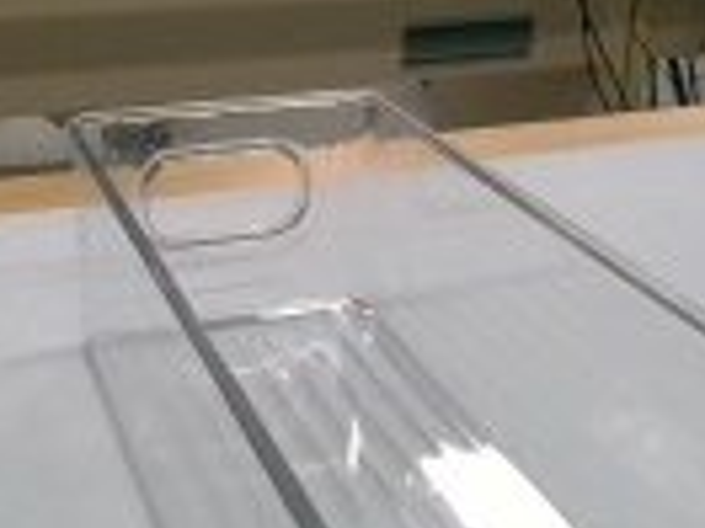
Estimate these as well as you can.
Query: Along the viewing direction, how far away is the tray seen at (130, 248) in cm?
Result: ~25.7 centimetres
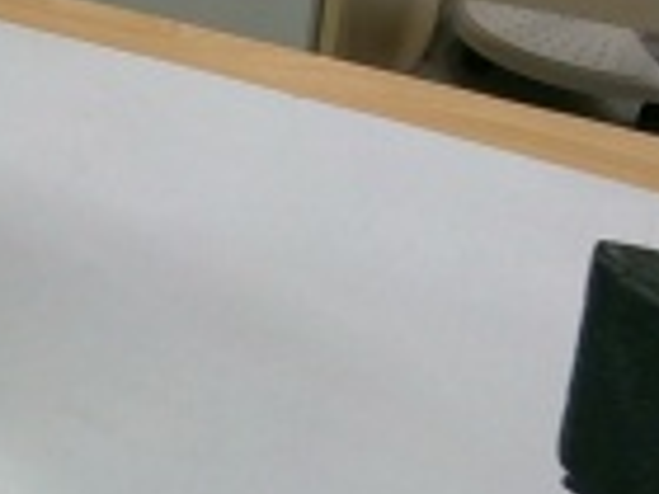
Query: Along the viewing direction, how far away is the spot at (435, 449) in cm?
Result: ~28.1 centimetres
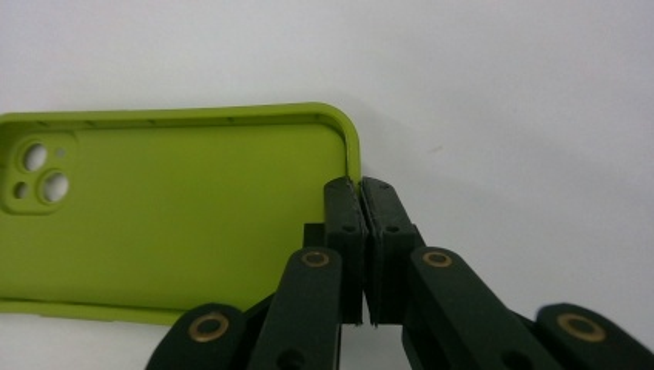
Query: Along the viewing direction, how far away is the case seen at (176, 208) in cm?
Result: ~13.5 centimetres
